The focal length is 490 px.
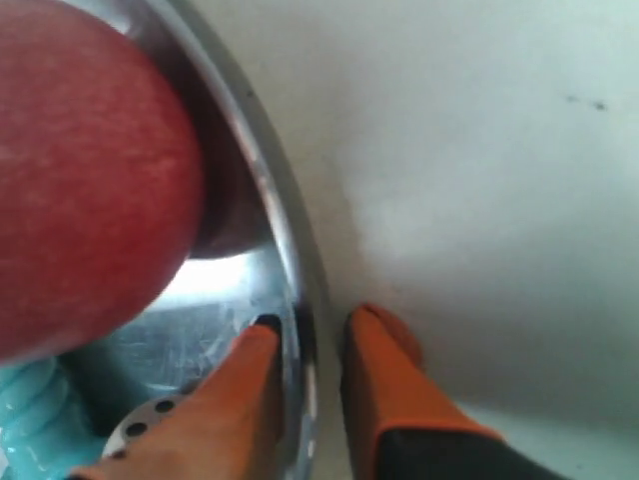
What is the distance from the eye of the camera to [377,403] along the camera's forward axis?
0.08 meters

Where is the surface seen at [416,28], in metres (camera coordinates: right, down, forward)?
(0.019, -0.037, 0.096)

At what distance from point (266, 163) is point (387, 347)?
46mm

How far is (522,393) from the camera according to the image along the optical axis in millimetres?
106

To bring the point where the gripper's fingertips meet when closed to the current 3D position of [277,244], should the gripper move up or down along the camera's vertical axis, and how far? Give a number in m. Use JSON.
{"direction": "up", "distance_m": 0.026}

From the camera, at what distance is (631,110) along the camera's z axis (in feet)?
0.28

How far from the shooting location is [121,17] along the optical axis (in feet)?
0.38

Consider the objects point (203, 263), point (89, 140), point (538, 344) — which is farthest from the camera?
point (203, 263)

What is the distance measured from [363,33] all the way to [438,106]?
21mm

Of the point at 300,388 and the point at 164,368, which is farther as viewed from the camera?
the point at 164,368

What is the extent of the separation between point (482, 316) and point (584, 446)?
0.03m

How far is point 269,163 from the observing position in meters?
0.11

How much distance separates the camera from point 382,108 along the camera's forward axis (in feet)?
0.34

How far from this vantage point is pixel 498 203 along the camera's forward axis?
98 mm

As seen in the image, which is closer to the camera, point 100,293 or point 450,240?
point 100,293

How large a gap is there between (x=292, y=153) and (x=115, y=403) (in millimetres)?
92

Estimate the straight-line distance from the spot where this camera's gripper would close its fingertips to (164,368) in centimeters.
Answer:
4.7

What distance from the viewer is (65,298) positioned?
7.8 centimetres

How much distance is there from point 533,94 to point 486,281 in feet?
0.12

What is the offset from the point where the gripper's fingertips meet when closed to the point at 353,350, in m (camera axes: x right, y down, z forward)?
(0.008, -0.005, -0.018)

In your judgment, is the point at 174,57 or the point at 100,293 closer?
the point at 100,293

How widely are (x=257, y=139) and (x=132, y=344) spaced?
0.237ft

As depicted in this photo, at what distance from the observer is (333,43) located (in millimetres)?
103

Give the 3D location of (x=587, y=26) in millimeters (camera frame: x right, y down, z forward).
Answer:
(46, -33, 84)

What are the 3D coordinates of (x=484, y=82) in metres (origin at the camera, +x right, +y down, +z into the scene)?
(0.031, -0.026, 0.093)

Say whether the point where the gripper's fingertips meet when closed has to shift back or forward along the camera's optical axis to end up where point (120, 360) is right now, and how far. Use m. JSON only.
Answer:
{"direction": "forward", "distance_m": 0.022}

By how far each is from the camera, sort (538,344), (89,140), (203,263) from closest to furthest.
(89,140), (538,344), (203,263)
